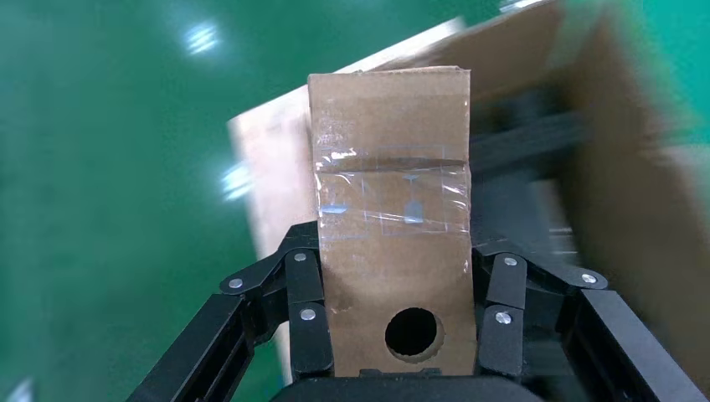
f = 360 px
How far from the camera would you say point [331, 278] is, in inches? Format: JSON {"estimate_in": 5.0}
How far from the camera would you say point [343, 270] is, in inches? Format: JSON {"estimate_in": 5.0}
